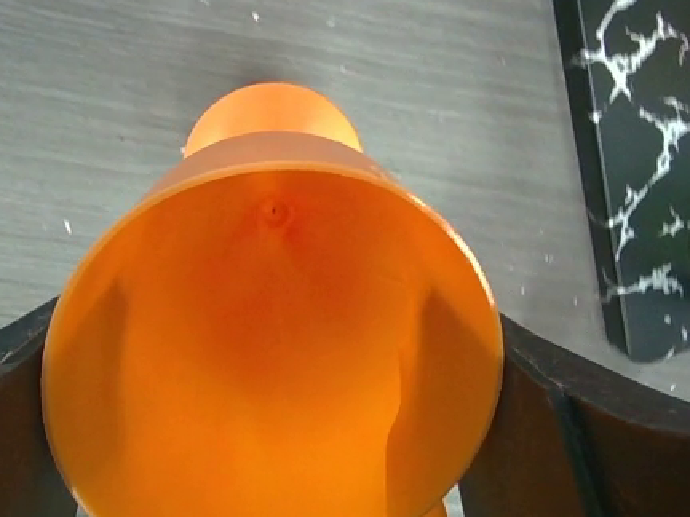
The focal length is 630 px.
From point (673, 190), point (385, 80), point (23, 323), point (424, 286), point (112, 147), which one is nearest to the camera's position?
point (23, 323)

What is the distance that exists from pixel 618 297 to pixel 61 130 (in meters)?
0.31

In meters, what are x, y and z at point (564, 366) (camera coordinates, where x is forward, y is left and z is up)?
(0.097, -0.032, -0.016)

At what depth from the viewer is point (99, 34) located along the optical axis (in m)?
0.28

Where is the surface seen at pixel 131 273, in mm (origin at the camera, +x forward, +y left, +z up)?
(124, 43, -3)

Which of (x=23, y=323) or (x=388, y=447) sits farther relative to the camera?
(x=388, y=447)

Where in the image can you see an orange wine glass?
(273, 364)

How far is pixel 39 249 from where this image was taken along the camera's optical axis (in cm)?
29.9

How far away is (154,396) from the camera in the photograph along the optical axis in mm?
128

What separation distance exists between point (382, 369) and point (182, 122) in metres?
0.20

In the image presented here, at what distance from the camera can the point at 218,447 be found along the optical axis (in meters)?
0.13

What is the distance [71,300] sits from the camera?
94mm

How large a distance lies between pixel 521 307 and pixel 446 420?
26.2cm

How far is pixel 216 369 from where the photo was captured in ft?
0.47

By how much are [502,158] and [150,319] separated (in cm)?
25.2

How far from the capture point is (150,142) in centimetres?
29.7

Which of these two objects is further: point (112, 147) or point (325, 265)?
point (112, 147)

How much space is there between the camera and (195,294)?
0.15 metres
